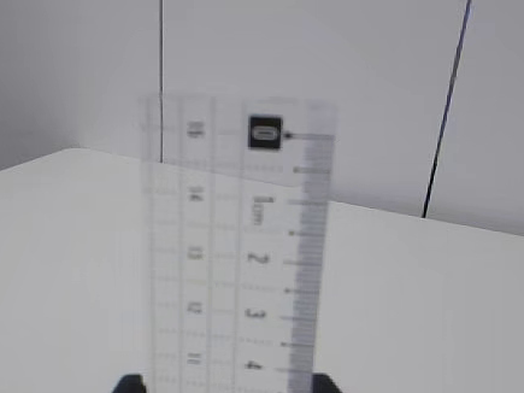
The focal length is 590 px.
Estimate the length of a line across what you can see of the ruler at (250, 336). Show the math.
Actual size ~ 3.0 cm
Edge pixels: (151, 336), (315, 336)
Size in the image = 315 - 151 = 164 px
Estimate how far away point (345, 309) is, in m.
0.550
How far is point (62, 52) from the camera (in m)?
0.943
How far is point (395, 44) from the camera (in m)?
0.746
